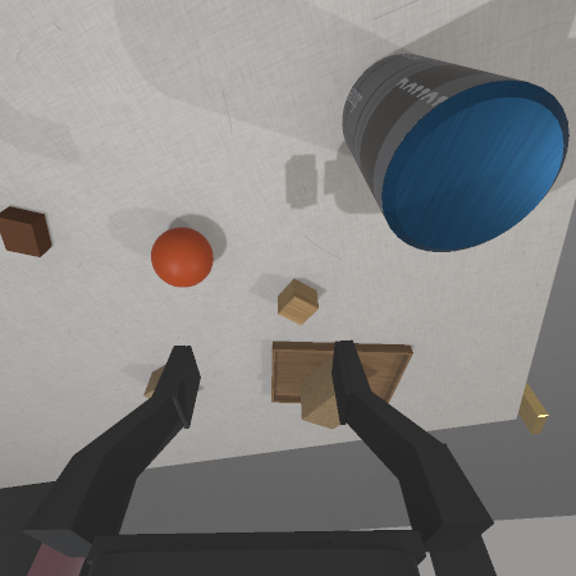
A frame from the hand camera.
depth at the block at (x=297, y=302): 0.288 metres
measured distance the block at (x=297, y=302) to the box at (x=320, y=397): 0.139 metres
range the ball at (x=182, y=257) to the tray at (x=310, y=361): 0.220 metres
